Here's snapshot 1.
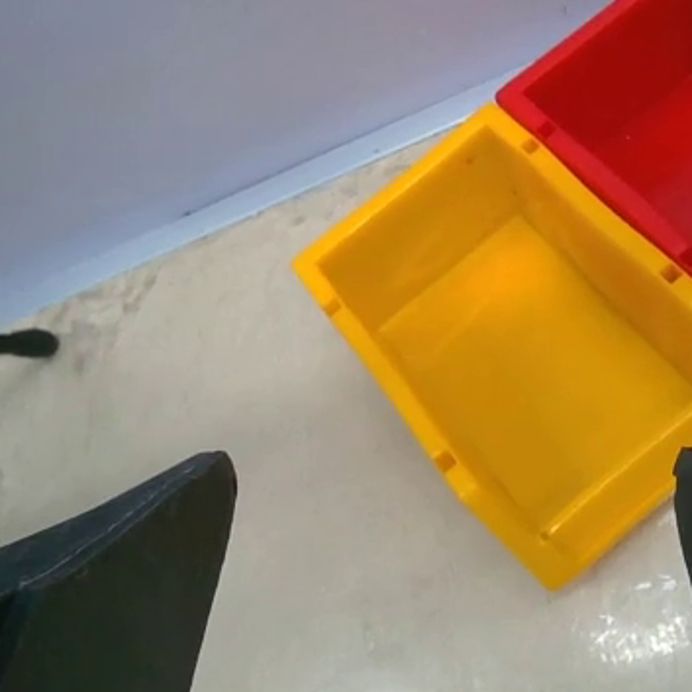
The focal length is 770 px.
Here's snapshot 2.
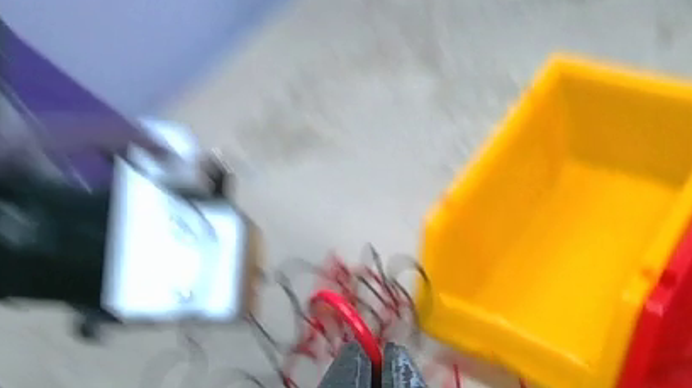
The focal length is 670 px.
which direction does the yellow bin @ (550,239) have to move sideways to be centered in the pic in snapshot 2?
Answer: left
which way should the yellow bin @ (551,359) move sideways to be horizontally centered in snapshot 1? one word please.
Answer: left
